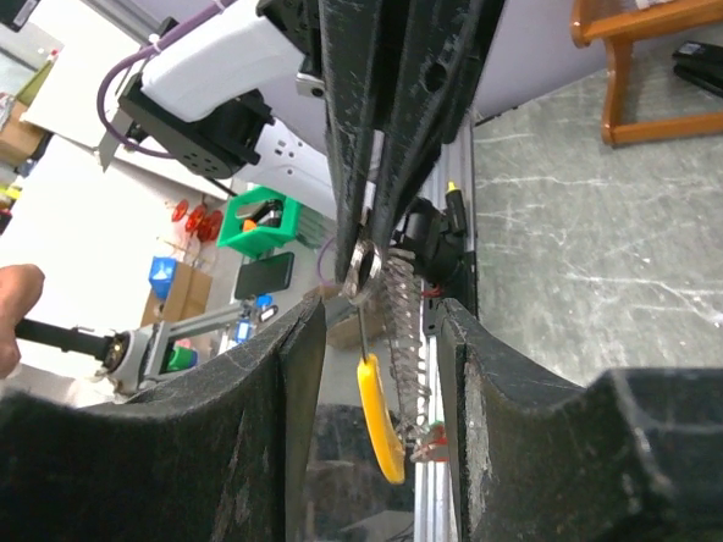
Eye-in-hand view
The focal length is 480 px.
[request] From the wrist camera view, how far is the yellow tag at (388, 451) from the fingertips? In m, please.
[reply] 0.068m
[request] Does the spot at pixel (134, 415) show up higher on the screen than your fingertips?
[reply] no
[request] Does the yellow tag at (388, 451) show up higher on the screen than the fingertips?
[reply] no
